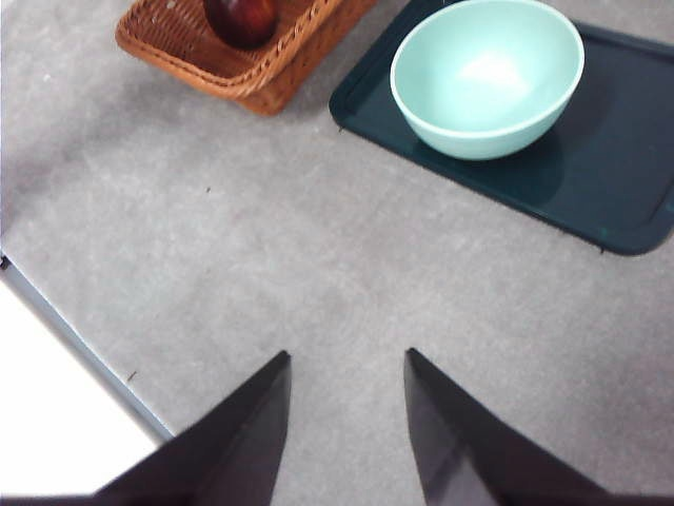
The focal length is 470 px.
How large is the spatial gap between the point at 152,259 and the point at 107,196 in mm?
93

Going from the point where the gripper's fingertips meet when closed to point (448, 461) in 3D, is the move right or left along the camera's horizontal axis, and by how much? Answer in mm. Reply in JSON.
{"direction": "right", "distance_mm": 17}

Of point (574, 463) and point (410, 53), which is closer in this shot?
point (574, 463)

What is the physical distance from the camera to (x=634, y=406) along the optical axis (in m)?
0.255

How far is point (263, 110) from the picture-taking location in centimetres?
40.8

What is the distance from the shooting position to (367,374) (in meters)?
0.299

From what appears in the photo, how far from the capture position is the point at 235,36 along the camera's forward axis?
431 millimetres

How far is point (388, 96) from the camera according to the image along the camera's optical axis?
1.290ft

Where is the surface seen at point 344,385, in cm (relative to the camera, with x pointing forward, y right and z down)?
(30.0, 0.0, 8.4)

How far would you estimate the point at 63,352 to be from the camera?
372 mm

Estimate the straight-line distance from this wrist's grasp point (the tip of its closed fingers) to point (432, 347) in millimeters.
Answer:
184

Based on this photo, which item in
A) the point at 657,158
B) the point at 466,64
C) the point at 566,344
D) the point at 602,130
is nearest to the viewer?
the point at 566,344

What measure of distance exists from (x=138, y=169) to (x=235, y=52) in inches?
5.72

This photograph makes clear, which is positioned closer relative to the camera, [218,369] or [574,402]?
[574,402]

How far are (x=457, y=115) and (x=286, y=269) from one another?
0.173m

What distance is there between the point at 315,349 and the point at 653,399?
0.638ft

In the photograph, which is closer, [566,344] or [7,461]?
[566,344]

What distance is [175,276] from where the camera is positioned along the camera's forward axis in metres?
0.372

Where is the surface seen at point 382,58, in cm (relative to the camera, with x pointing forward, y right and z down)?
(41.2, 3.2, -16.7)

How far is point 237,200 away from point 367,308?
0.488 feet

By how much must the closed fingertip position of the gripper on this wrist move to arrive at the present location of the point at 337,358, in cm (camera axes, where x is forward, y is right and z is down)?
(18.5, -0.6, 4.0)

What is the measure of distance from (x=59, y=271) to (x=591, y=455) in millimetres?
414

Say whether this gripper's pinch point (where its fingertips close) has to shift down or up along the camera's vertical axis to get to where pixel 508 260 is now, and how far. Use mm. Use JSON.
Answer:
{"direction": "up", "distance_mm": 24}

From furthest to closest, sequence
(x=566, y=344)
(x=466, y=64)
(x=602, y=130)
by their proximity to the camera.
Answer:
(x=466, y=64) → (x=602, y=130) → (x=566, y=344)

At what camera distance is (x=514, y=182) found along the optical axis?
0.327m

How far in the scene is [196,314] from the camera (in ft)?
1.153

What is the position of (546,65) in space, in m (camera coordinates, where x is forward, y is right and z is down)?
(0.328, 0.138, -0.128)
